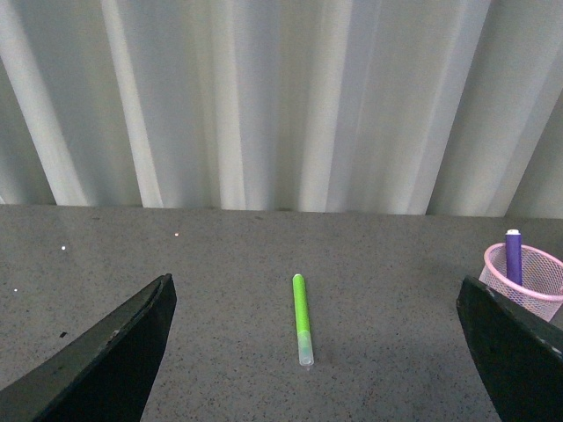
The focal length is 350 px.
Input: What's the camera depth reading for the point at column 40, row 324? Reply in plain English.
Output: Roughly 16.2 in from the viewpoint.
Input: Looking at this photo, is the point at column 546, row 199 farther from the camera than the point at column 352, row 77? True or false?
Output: true
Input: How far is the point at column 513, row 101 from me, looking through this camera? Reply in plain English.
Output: Close to 21.4 in.
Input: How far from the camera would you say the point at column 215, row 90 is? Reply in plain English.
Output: It's 21.5 in away.
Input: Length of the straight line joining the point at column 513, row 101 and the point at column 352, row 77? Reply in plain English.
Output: Around 10.2 in.
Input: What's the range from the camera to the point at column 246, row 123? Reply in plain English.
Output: The depth is 21.9 in.
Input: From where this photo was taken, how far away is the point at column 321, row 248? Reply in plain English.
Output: That's 22.1 in.
